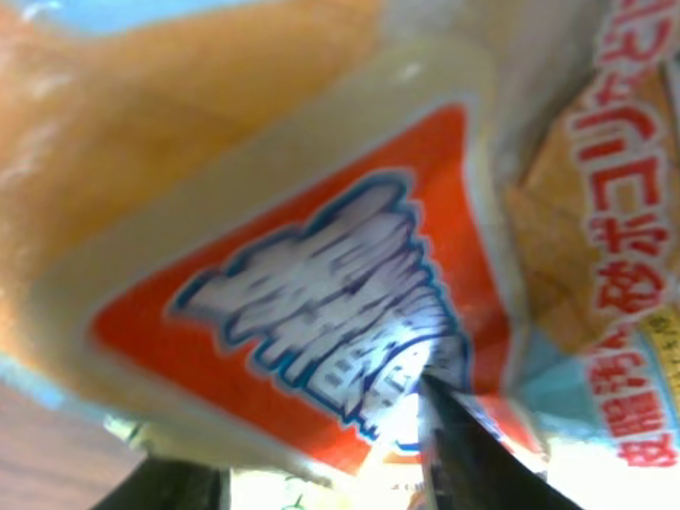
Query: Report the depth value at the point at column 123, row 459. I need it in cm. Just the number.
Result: 14.4
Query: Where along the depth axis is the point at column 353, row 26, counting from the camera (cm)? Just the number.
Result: 7.6
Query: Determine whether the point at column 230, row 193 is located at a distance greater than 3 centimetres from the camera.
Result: yes
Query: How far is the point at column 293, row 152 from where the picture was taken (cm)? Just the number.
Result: 7.9
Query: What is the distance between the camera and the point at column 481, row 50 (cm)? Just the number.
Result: 7.7
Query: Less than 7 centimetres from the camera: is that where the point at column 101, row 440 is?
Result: no
